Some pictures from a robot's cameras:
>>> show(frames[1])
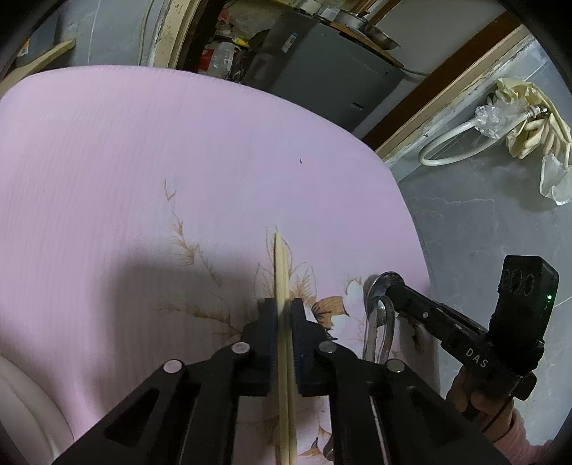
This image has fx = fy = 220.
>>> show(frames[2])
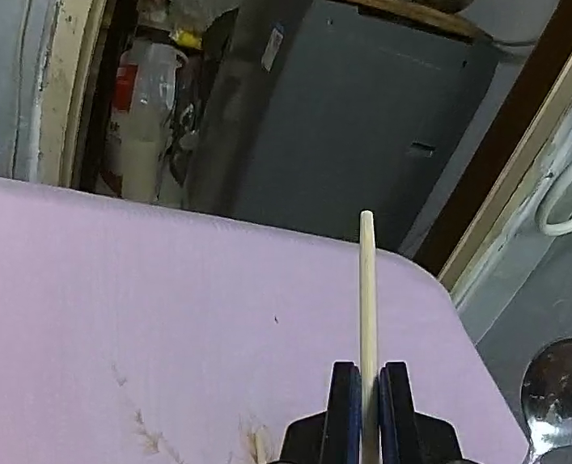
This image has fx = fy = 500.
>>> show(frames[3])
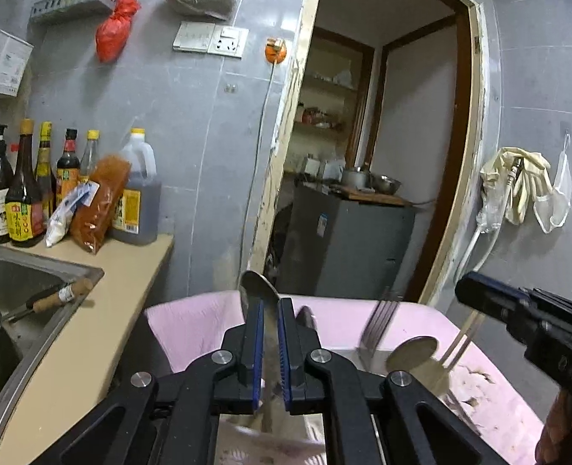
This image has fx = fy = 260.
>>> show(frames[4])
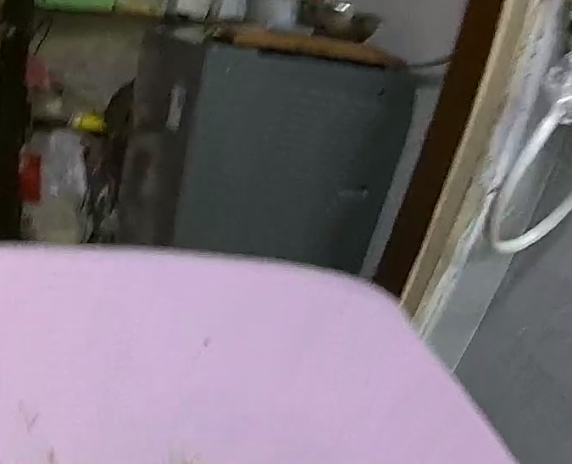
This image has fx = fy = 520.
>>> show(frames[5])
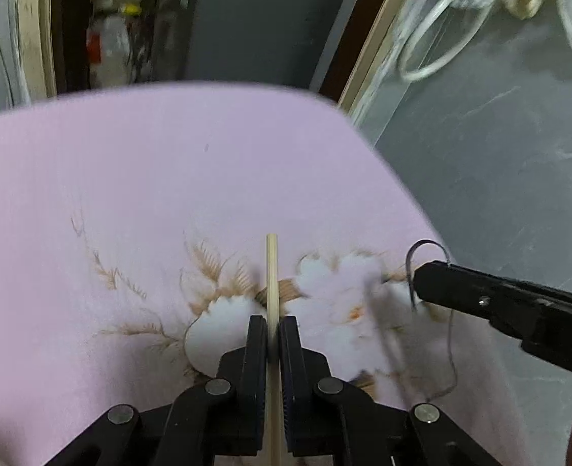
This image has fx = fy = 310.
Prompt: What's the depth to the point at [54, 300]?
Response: The distance between the lens and the point at [54, 300] is 13.3 cm.

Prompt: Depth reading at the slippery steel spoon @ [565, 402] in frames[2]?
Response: In camera coordinates, the slippery steel spoon @ [565, 402] in frames[2] has a depth of 15.8 cm.

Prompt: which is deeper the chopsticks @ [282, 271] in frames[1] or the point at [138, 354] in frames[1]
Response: Checking the chopsticks @ [282, 271] in frames[1] against the point at [138, 354] in frames[1], the farther from the camera turns out to be the chopsticks @ [282, 271] in frames[1].

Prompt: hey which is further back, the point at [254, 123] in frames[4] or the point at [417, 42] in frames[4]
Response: Comparing the point at [254, 123] in frames[4] with the point at [417, 42] in frames[4], the object at greater depth is the point at [417, 42] in frames[4].

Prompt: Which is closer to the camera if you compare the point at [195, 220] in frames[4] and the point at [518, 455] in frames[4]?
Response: Of the point at [195, 220] in frames[4] and the point at [518, 455] in frames[4], nearest the camera position is the point at [518, 455] in frames[4].

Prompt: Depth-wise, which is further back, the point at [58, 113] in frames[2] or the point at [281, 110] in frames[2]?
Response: Comparing how far the point at [58, 113] in frames[2] and the point at [281, 110] in frames[2] are from the camera, the farther is the point at [281, 110] in frames[2].

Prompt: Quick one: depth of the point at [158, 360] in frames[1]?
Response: By my estimate, the point at [158, 360] in frames[1] is 8.5 cm from the camera.

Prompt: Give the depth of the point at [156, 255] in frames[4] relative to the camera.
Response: The estimated depth of the point at [156, 255] in frames[4] from the camera is 33.1 cm.

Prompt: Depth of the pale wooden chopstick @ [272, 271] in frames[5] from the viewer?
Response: The scene depth at the pale wooden chopstick @ [272, 271] in frames[5] is 14.7 cm.

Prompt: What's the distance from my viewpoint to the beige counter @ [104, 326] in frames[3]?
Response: The estimated depth of the beige counter @ [104, 326] in frames[3] from the camera is 25.8 cm.

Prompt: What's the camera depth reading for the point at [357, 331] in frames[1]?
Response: The point at [357, 331] in frames[1] sits 14.7 cm from the camera.

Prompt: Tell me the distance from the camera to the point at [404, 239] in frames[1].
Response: The distance between the lens and the point at [404, 239] in frames[1] is 21.7 cm.

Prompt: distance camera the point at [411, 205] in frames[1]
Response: From where the picture was taken, the point at [411, 205] in frames[1] is about 67.3 cm away.

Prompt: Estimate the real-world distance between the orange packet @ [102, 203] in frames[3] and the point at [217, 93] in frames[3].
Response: Measured in 3D, the distance from the orange packet @ [102, 203] in frames[3] to the point at [217, 93] in frames[3] is 35.3 cm.

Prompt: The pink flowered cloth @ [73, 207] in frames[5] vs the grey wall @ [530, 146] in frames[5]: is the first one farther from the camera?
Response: nope

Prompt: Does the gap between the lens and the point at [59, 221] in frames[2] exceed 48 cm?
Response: nope

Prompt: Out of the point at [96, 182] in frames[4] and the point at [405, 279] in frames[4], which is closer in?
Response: Looking at the point at [96, 182] in frames[4] and the point at [405, 279] in frames[4], the camera sits closer to the point at [405, 279] in frames[4].

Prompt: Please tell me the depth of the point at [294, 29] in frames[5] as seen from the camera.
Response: The depth of the point at [294, 29] in frames[5] is 85.8 cm.

